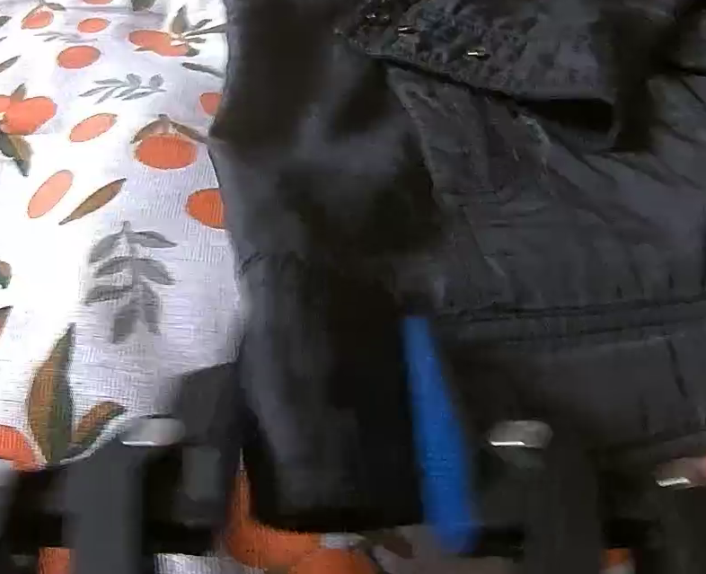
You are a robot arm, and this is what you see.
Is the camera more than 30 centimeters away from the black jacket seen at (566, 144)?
No.
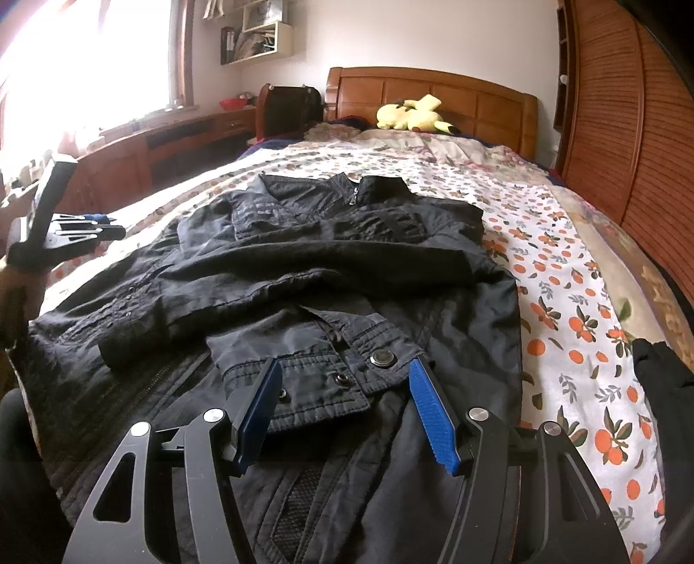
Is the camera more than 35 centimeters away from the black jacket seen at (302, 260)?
No.
